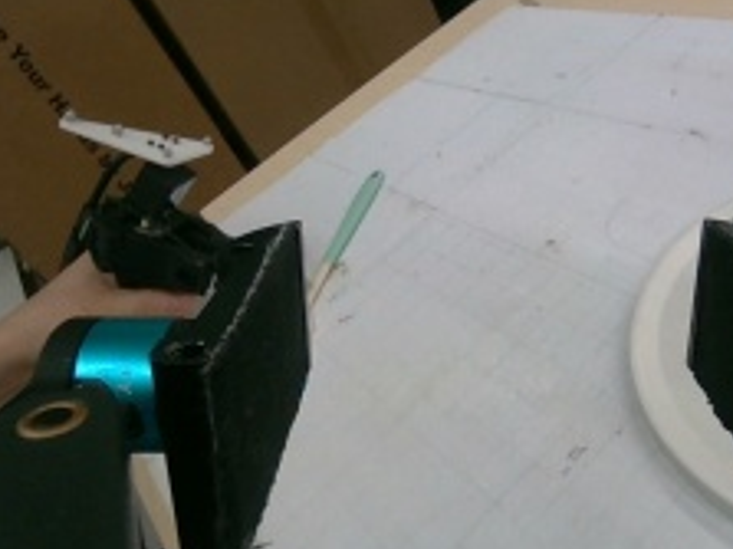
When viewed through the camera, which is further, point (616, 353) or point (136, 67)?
point (136, 67)

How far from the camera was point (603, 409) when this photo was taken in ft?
1.04

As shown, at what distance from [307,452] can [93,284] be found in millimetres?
172

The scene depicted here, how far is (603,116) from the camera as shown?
48.4cm

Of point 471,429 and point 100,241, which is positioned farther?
point 100,241

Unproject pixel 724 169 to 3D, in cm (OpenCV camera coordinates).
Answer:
(20.6, -6.0, 39.1)

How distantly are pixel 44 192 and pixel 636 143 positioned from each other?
1800 millimetres

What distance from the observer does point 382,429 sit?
37.6 centimetres

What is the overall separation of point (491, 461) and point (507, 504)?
0.93 inches

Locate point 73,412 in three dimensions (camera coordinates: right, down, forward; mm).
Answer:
(-27, 13, 69)

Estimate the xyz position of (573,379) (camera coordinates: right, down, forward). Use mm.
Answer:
(100, 50, 338)

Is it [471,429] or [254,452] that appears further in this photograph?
[471,429]

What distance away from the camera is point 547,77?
0.56 metres

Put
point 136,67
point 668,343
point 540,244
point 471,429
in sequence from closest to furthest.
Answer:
point 668,343
point 471,429
point 540,244
point 136,67

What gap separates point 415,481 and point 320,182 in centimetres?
32.7

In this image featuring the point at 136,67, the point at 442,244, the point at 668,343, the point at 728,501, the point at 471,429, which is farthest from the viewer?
the point at 136,67

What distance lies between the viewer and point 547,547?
286 millimetres

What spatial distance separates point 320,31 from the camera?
207.1cm

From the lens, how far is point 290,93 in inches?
82.88

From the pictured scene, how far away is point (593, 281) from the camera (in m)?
0.38

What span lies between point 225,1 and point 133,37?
0.26 m

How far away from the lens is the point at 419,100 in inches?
25.17

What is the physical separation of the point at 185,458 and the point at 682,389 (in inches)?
10.63
